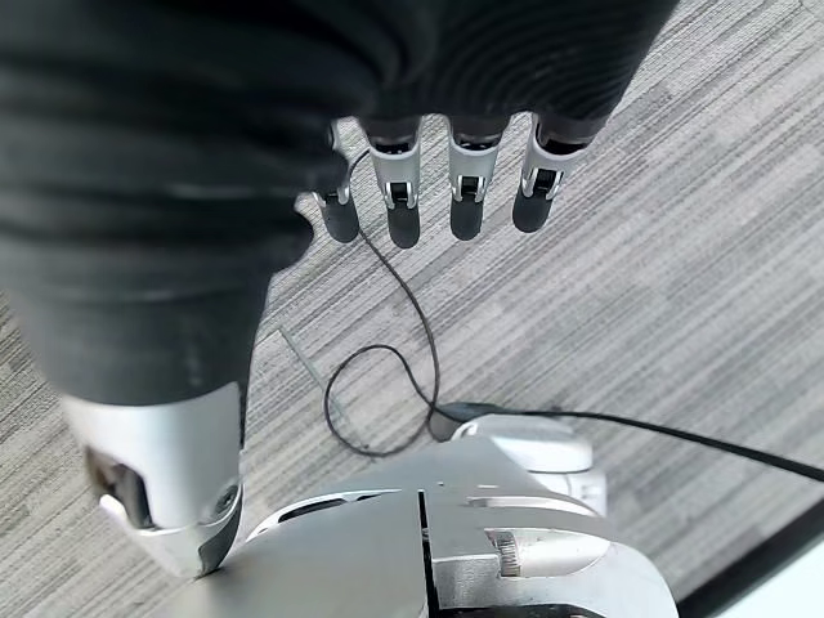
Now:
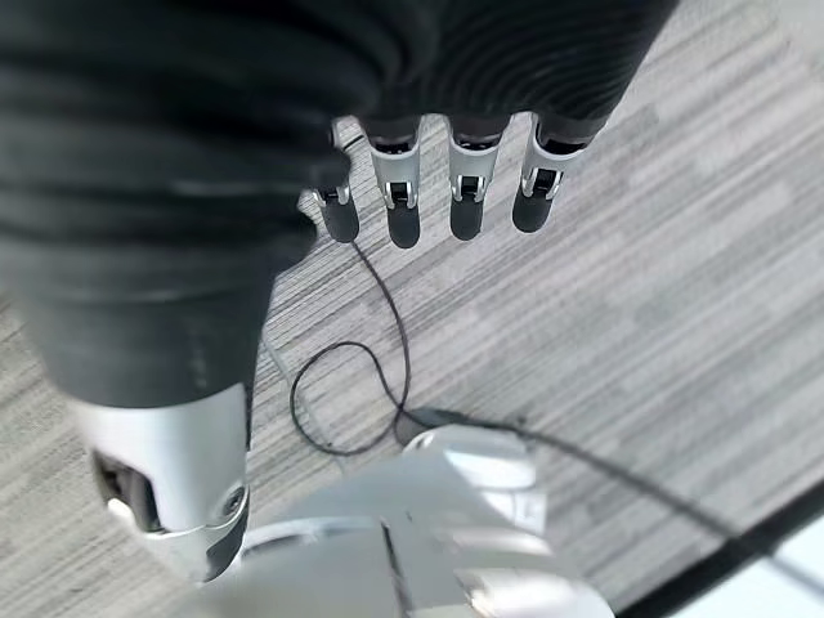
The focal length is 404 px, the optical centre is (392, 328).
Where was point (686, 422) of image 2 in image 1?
[733, 400]
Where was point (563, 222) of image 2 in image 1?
[582, 206]
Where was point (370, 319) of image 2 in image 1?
[395, 321]
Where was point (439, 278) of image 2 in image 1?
[461, 275]
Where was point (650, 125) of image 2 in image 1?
[664, 102]
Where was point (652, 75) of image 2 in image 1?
[659, 51]
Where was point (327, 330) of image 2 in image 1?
[355, 335]
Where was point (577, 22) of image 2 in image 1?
on the gripper
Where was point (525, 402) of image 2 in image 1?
[559, 390]
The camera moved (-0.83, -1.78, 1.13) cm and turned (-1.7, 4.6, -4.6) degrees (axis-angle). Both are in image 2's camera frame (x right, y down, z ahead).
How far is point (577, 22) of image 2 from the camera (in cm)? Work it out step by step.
Match in image 1: it moves with the camera, so can't triangulate
Depth ≈ 6.8 cm
